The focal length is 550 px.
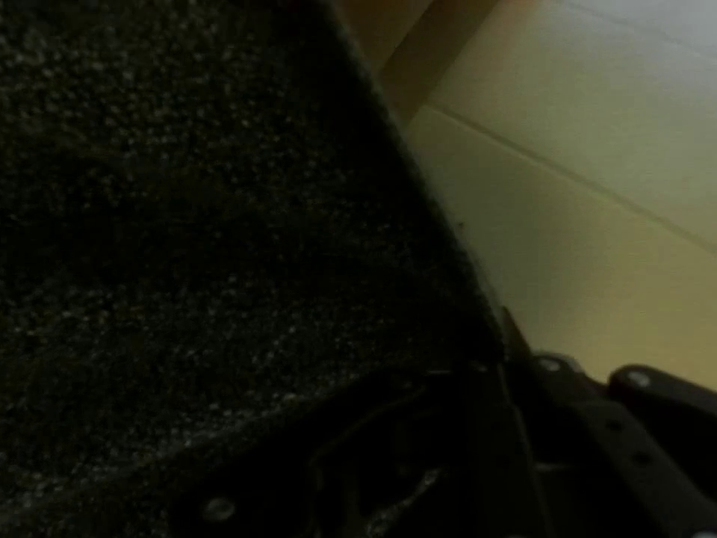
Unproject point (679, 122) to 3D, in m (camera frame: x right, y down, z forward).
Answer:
(0.158, -0.072, 0.262)

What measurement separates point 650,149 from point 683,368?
0.354 feet

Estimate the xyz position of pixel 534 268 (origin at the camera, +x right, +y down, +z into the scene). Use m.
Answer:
(0.085, 0.000, 0.262)

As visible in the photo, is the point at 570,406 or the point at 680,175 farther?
the point at 680,175

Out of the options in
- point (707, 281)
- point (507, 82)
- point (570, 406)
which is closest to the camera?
point (570, 406)

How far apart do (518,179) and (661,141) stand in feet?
0.230

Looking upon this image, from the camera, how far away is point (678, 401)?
0.355 feet

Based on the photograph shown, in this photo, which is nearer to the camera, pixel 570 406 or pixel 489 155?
pixel 570 406

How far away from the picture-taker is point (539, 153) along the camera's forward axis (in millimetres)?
281

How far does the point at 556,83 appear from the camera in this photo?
0.950 feet

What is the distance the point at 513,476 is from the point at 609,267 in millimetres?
196

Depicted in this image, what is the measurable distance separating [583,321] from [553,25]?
0.168m

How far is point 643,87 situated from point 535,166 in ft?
0.220

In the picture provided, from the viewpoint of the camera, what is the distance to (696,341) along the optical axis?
0.753ft

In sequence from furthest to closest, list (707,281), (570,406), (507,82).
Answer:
1. (507,82)
2. (707,281)
3. (570,406)

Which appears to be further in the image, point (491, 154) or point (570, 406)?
point (491, 154)

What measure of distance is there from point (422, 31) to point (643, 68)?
0.126m

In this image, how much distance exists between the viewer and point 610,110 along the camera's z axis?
275 millimetres

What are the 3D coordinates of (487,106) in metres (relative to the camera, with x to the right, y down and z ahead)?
(0.071, -0.090, 0.299)

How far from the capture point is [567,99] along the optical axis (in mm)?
285

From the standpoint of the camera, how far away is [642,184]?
0.259 metres

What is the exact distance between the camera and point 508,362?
0.133 meters

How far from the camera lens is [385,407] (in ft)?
0.362
